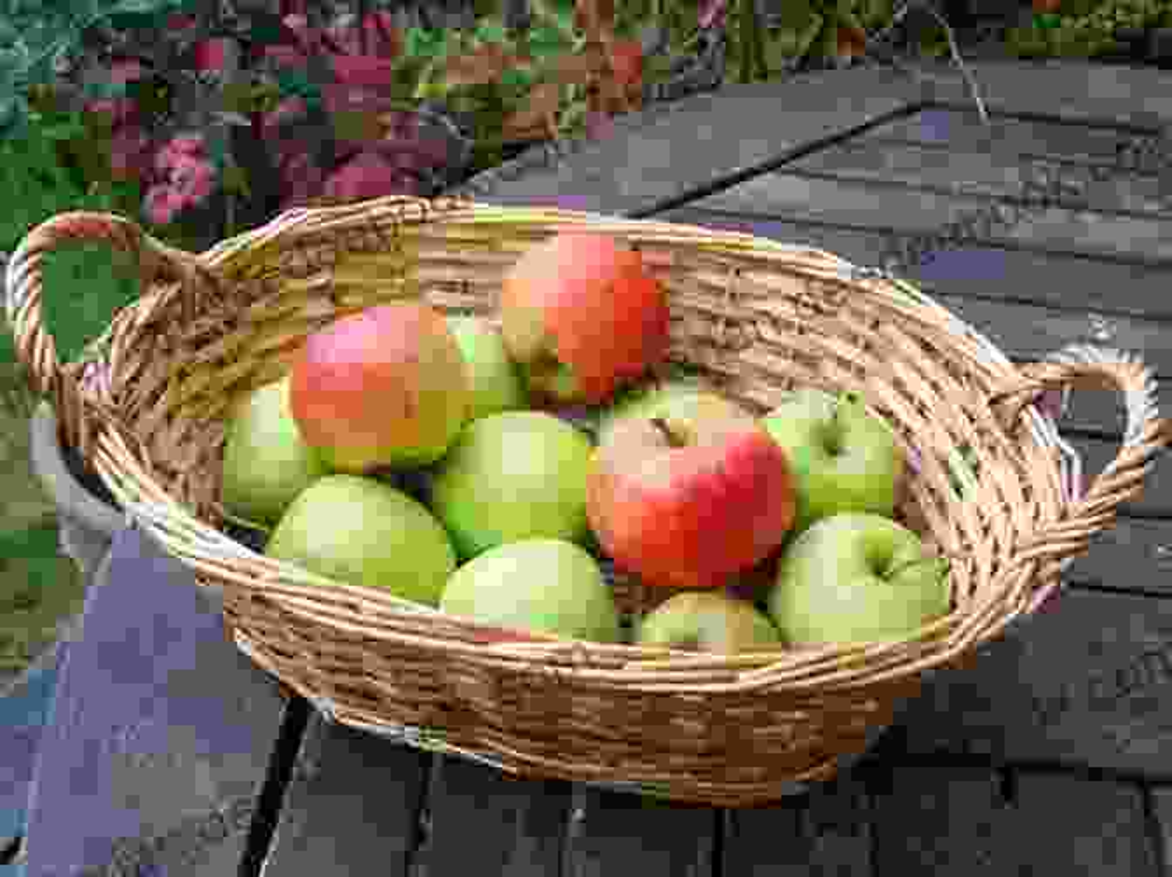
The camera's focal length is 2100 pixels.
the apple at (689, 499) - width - 8 centimeters.
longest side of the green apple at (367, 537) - 7 centimeters.
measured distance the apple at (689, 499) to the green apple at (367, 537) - 12 centimeters.
